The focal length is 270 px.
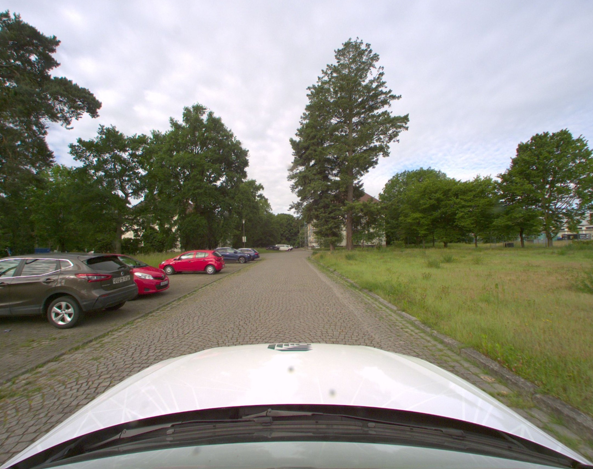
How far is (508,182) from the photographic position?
3124cm

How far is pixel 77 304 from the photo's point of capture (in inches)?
213

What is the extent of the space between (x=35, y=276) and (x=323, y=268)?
50.1 ft

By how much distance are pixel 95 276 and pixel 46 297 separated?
1104mm

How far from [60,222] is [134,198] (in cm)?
1952

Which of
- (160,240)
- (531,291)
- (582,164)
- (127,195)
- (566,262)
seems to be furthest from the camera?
(160,240)

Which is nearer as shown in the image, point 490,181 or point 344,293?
point 344,293

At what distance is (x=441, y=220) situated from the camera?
46.2 m

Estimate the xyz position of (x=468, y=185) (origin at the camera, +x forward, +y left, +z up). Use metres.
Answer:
(37.51, -23.29, 6.51)

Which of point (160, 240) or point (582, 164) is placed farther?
point (160, 240)

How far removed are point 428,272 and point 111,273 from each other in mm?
12037

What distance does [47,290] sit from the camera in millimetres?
5317

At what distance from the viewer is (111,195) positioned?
29595mm

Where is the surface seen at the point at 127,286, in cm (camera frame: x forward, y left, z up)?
(653, 430, -130)

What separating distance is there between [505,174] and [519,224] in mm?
6151

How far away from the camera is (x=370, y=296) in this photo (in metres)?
7.90

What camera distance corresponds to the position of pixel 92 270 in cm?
573

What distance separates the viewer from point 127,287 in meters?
6.46

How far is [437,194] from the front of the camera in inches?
1557

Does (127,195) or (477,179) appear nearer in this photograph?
(127,195)

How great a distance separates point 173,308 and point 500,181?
3733 cm

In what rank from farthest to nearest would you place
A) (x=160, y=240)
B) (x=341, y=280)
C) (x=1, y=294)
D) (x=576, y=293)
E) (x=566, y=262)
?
(x=160, y=240), (x=566, y=262), (x=341, y=280), (x=576, y=293), (x=1, y=294)

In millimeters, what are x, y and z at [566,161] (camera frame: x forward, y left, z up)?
(25499, -24475, 6525)
